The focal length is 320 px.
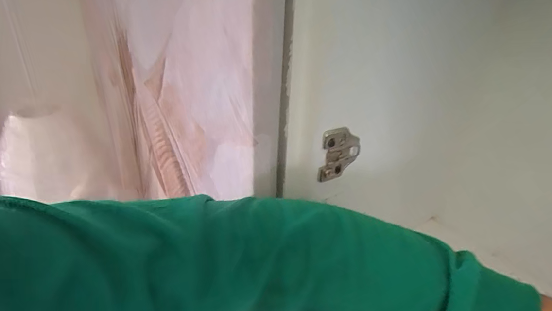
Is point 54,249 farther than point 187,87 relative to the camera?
No

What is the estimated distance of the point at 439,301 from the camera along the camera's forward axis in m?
0.203

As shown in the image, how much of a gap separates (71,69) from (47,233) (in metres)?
1.036

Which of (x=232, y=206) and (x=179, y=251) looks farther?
(x=232, y=206)

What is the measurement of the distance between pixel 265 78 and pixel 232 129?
0.065 metres

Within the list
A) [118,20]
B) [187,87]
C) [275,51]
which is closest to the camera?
[275,51]

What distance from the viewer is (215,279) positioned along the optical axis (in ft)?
0.659

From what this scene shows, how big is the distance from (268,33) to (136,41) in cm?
40.6

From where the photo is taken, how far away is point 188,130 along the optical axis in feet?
1.280

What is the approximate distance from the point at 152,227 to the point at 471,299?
0.662ft

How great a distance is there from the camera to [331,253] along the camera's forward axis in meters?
0.214

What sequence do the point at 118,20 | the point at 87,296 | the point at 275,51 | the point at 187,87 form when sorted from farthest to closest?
the point at 118,20
the point at 187,87
the point at 275,51
the point at 87,296

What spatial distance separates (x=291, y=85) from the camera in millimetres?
279

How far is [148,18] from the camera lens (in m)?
0.420

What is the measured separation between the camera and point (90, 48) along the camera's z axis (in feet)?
2.926

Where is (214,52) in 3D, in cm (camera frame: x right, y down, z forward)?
(-6.2, -10.4, 32.3)

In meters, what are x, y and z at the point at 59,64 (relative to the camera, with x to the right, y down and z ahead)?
(-0.699, -0.294, 1.029)

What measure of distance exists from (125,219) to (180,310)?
66 mm

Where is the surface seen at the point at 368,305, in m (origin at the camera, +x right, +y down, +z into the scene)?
(0.061, 0.099, 0.210)

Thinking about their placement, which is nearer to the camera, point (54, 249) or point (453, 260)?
point (54, 249)

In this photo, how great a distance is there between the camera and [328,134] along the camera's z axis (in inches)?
11.54

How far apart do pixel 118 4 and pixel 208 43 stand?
1.057 feet

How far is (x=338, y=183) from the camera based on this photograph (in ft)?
1.345
